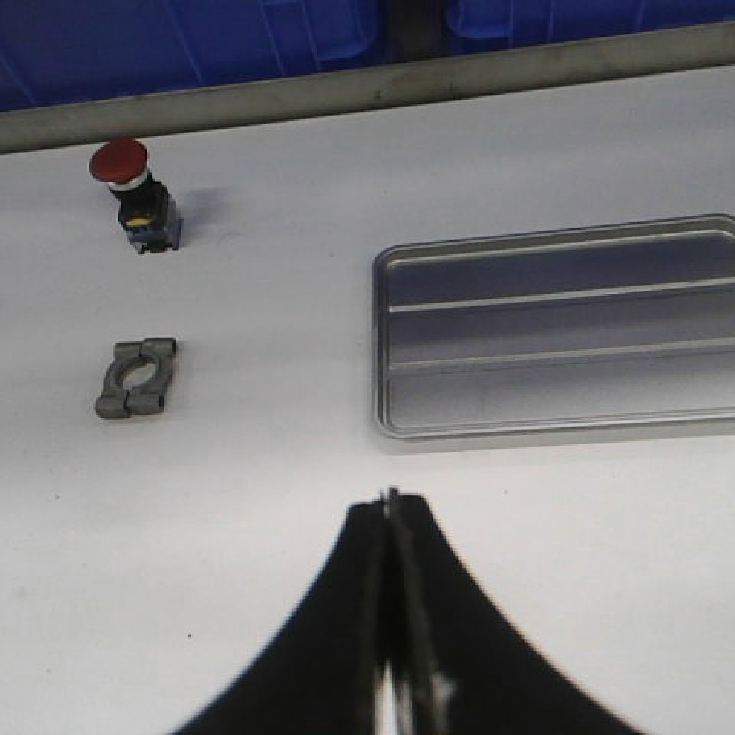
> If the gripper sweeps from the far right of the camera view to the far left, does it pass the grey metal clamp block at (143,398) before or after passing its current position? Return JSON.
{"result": "after"}
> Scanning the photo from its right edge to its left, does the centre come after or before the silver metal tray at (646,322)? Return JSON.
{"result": "after"}
